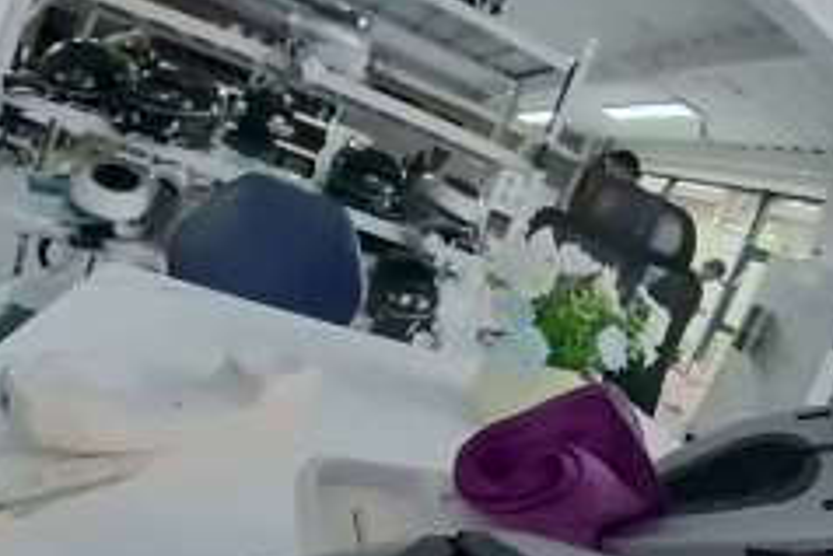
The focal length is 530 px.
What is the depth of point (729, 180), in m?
4.611
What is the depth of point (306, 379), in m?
0.351
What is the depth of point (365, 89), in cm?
173.3
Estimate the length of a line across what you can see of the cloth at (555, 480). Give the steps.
Actual size ≈ 7.5 cm
Opposite edges: (479, 513), (647, 441)
Size in the image = √((647 - 479)² + (513 - 441)²) = 183 px
